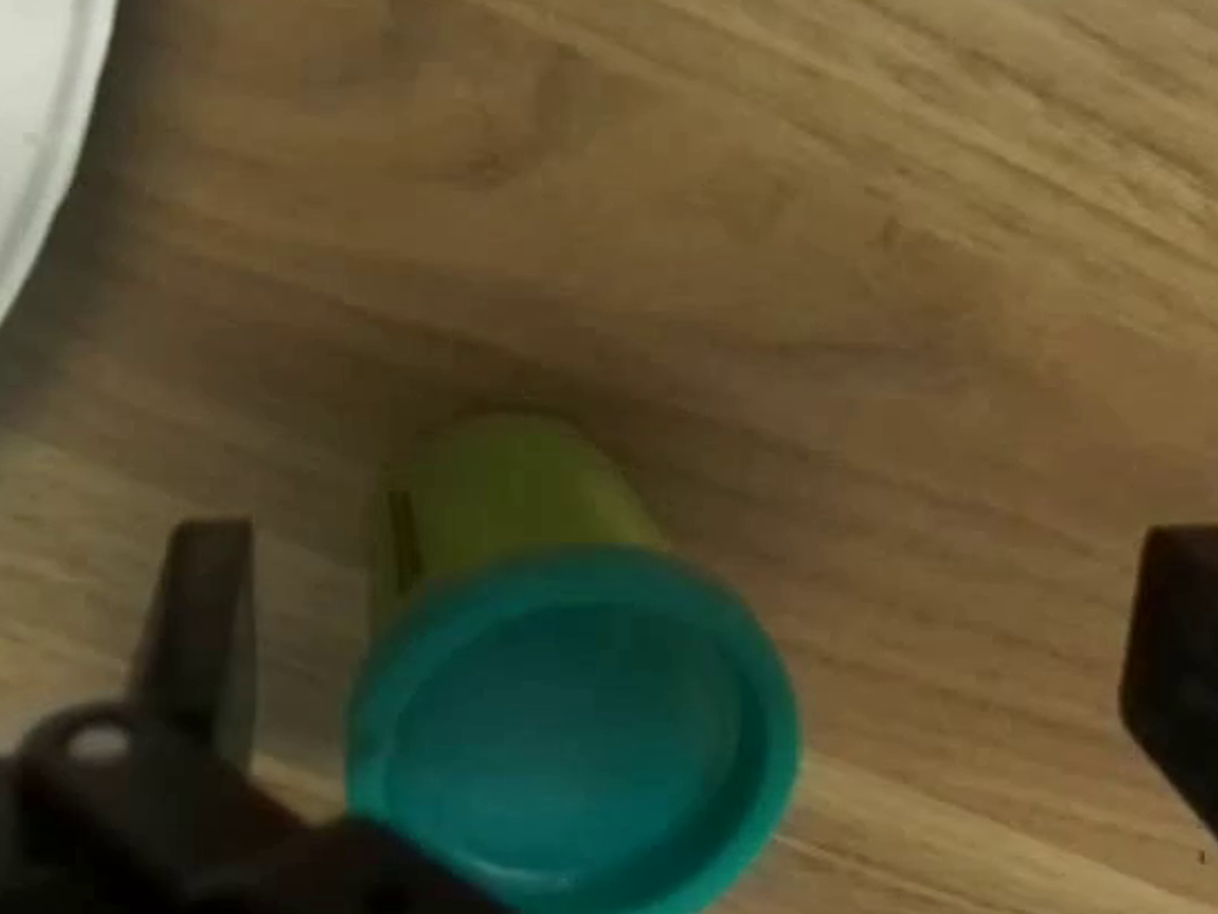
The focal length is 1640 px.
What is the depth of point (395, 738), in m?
0.18
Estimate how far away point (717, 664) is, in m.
0.18
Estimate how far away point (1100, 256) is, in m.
0.22
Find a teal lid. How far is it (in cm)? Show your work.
Position in the image: (574, 711)
Endpoints: (401, 613), (764, 840)
Span in pixels = sqrt((764 - 401)**2 + (840 - 613)**2) = 428 px
Physical span ~ 4.9 cm
Depth = focal length * physical span / span in pixels = 1640 * 4.9 / 428 = 18.8 cm
